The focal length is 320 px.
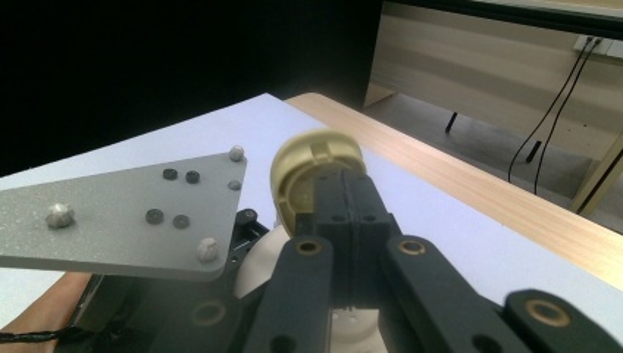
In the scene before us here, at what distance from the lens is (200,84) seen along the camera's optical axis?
0.779 m

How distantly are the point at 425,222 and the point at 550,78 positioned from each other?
1.153 metres

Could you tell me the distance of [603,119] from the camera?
3.506 feet

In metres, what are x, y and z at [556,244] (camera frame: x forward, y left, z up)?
(0.311, -0.241, -0.068)

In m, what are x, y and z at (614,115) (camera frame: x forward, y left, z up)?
(1.043, -0.997, 0.199)

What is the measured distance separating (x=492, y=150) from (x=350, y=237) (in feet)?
5.798

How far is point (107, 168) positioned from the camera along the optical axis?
37.5 centimetres

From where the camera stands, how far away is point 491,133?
172.6 cm

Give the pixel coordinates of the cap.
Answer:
(312, 158)

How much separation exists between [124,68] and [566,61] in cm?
130.7

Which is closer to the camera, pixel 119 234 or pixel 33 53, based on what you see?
pixel 119 234

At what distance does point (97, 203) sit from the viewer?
8.5 centimetres

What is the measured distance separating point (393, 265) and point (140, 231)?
6.3 centimetres

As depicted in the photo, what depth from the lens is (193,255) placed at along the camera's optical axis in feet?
0.265

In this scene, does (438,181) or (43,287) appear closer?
(43,287)

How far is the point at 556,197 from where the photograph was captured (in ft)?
4.399

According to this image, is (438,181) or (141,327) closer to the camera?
(141,327)

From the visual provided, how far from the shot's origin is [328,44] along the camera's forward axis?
1.086 metres
